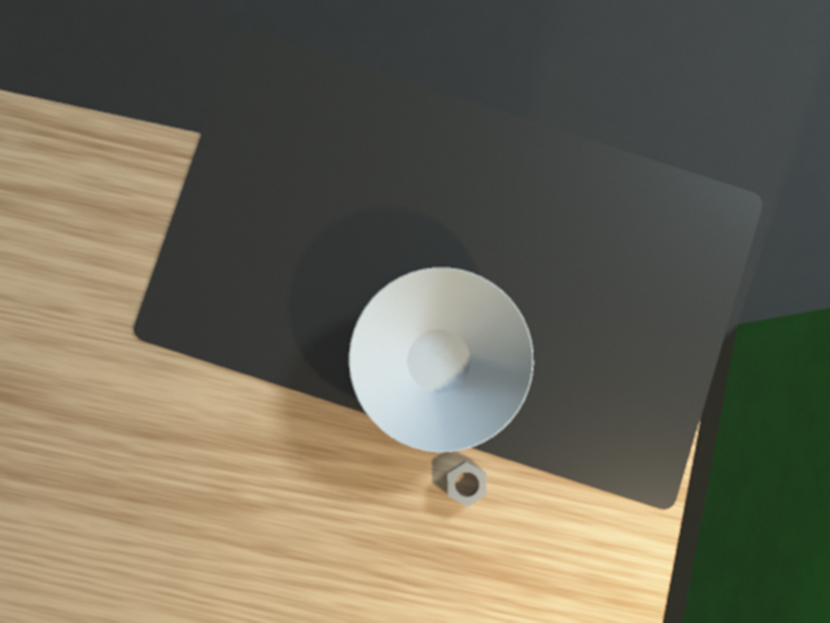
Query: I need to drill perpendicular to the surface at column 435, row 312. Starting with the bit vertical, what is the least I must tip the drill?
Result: 47 degrees
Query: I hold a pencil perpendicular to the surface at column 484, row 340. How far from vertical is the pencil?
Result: 47 degrees
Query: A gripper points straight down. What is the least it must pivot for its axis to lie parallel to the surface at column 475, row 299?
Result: 42 degrees
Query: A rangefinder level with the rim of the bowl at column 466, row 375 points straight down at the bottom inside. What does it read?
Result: 0.061 m
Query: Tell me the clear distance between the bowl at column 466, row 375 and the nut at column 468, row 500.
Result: 0.041 m
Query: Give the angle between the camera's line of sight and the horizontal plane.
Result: 85 degrees
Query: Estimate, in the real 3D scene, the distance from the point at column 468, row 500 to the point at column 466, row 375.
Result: 0.125 m
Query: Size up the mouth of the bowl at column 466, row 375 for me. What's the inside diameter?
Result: 0.175 m
